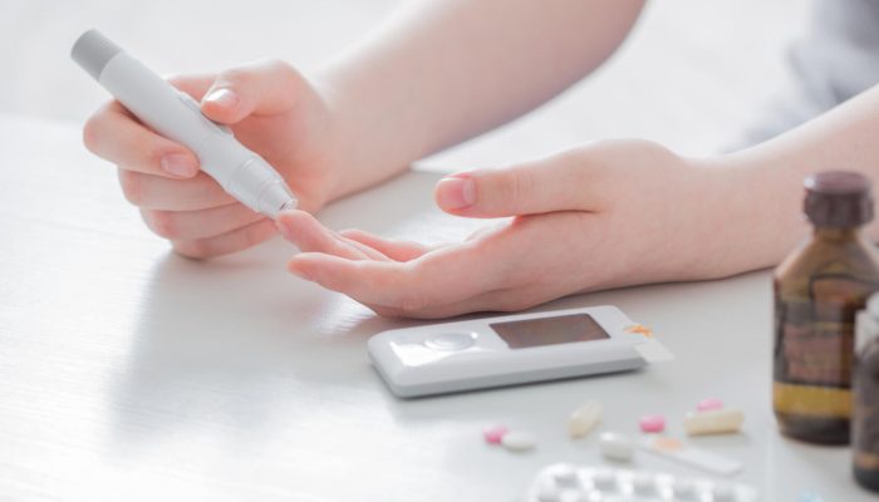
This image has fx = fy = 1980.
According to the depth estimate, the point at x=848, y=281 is 611 mm from the camera.
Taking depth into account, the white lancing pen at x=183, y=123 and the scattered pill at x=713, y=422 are 275 mm apart.
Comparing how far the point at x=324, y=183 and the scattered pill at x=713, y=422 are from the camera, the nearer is the scattered pill at x=713, y=422.
